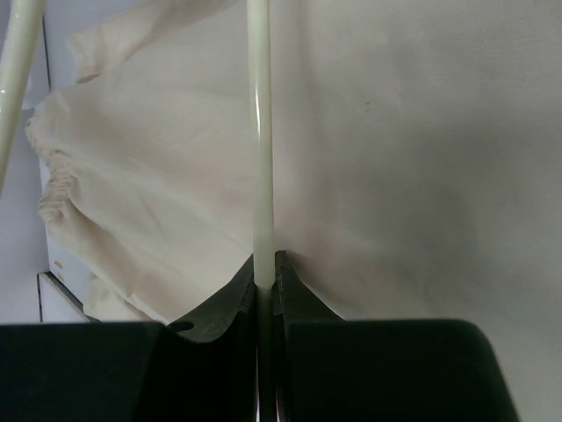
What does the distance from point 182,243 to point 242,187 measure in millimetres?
72

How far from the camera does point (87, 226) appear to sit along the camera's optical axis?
279 mm

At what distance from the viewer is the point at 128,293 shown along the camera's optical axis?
0.795 ft

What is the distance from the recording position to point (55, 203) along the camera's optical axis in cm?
30.5

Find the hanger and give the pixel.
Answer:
(259, 132)

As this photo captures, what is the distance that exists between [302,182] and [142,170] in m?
0.119

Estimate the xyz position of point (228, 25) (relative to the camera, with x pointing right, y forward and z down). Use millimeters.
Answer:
(-26, 166, -91)

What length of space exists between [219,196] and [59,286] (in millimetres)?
469

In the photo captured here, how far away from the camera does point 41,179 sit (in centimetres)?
48.9

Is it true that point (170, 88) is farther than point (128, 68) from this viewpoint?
No

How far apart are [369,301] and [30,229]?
582 mm

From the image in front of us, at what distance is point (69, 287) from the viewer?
1.592 ft

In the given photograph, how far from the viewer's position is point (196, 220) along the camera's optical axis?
0.667 feet

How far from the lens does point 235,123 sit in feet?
0.564

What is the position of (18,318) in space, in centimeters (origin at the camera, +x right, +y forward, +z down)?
(-43.2, 56.1, 17.2)

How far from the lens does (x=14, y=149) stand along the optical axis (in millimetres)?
494

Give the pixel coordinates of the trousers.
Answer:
(396,158)

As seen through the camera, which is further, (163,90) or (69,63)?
(69,63)
